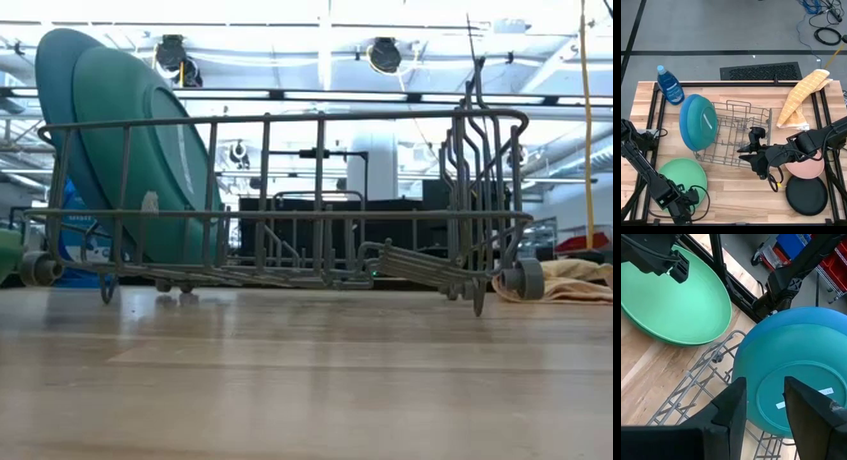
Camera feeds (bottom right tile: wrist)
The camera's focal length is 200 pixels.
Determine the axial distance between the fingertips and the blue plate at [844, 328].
Close to 0.191 m.
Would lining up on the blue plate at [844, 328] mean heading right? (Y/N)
Y
